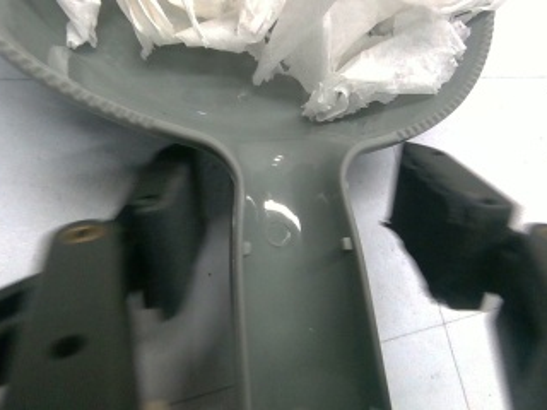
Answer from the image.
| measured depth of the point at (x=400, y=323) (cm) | 11 |
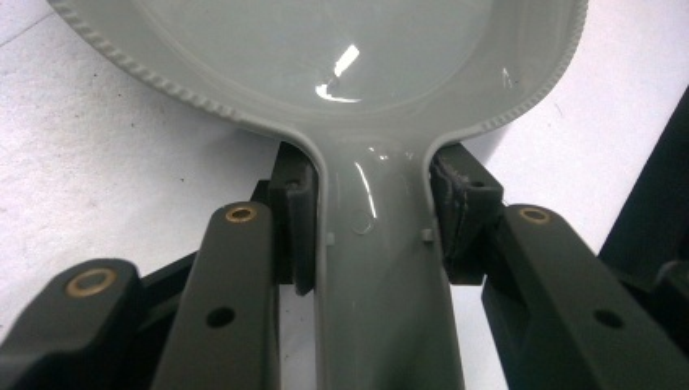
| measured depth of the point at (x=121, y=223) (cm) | 10 |
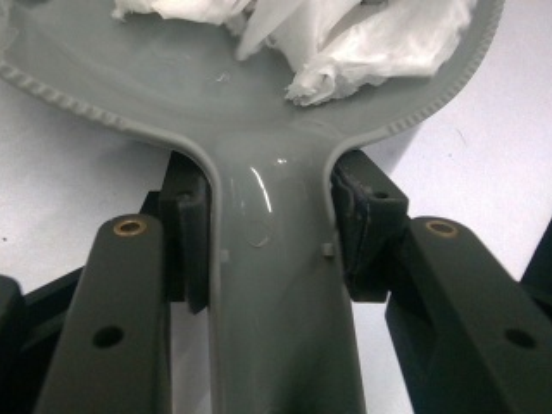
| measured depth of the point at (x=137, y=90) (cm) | 10 |
